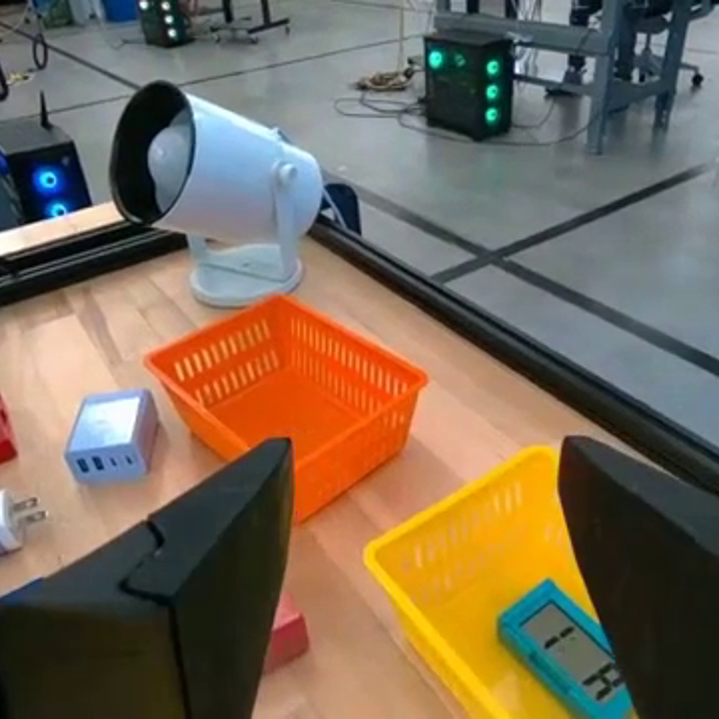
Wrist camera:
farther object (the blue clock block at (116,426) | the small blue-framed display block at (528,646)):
the blue clock block
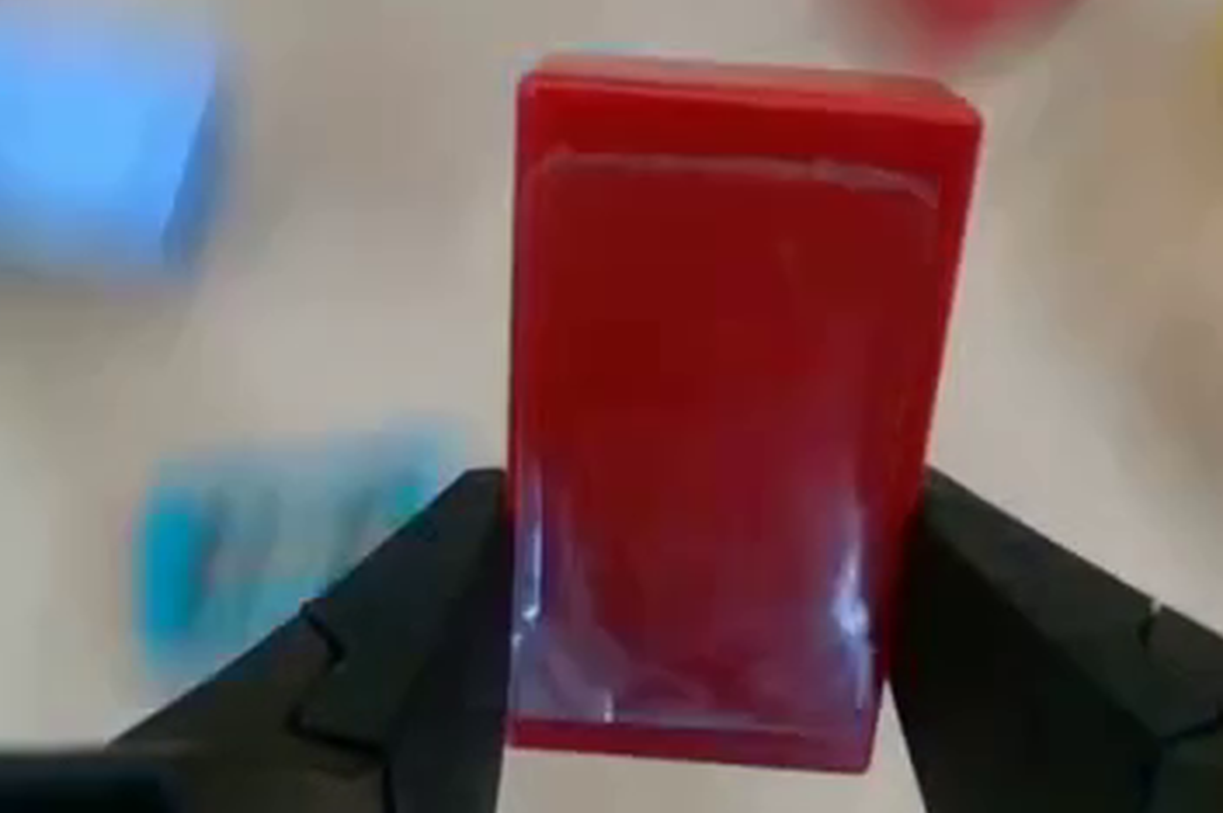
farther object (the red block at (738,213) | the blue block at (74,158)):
the blue block
